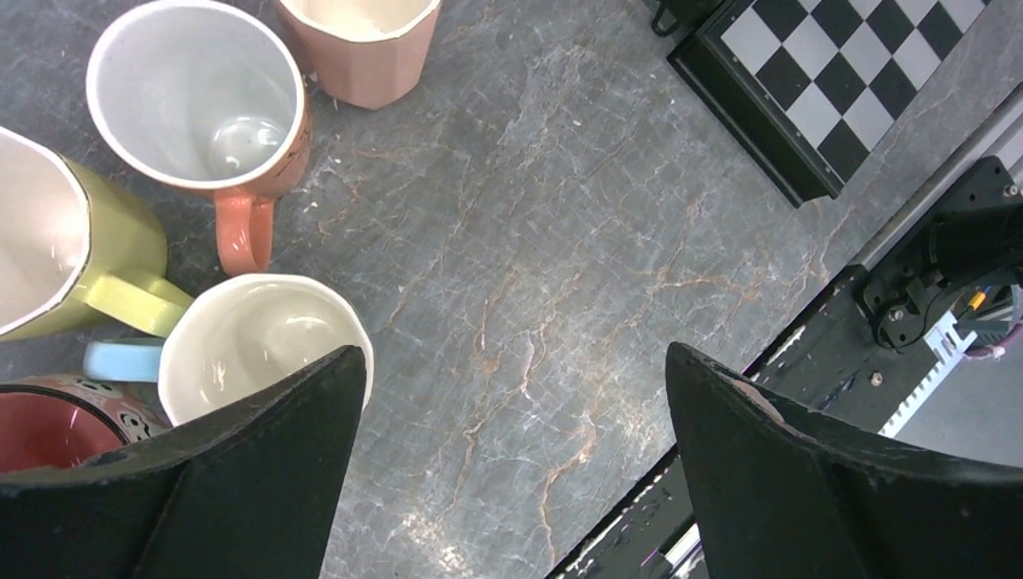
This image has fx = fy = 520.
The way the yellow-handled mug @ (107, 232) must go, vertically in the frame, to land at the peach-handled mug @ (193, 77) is up.
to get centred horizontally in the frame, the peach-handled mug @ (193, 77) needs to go right.
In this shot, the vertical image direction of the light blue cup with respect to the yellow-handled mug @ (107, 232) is down.
